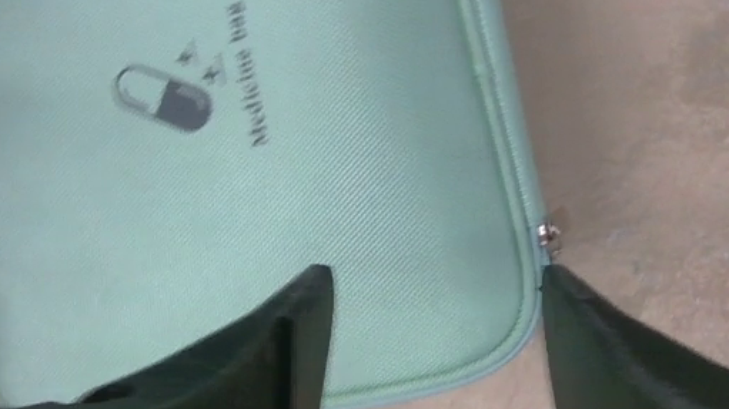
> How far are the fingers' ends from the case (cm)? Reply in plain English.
14 centimeters in a straight line.
